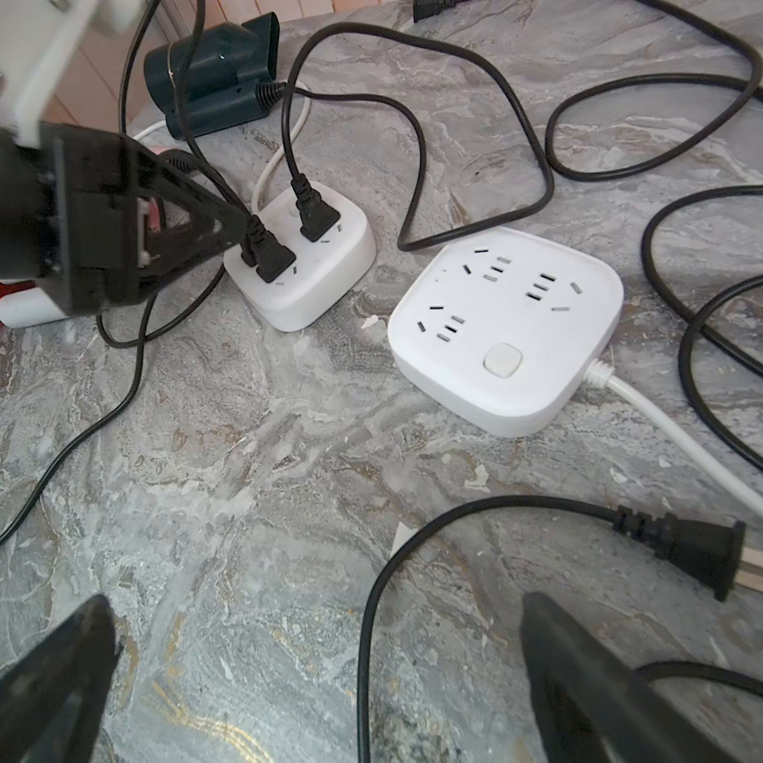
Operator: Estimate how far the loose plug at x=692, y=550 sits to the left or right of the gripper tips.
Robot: Looks like 14 centimetres to the right.
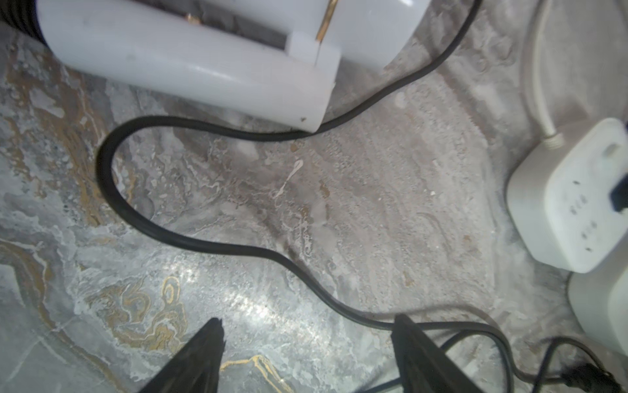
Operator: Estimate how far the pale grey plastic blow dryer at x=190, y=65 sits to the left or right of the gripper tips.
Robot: Looks like 5 centimetres to the left.
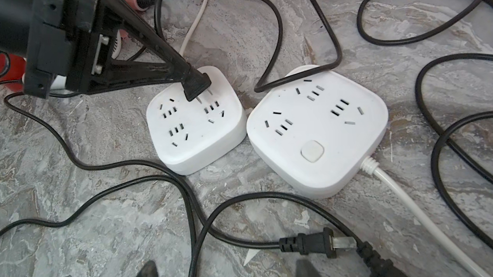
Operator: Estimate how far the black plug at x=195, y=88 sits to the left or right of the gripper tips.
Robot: Looks like 3 centimetres to the left.
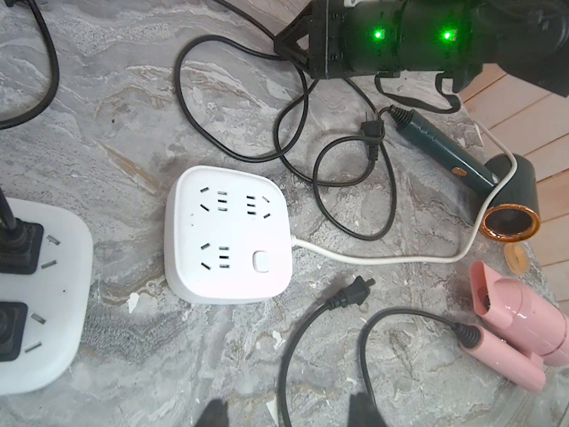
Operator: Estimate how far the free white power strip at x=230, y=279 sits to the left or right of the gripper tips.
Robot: Looks like 4 centimetres to the left.
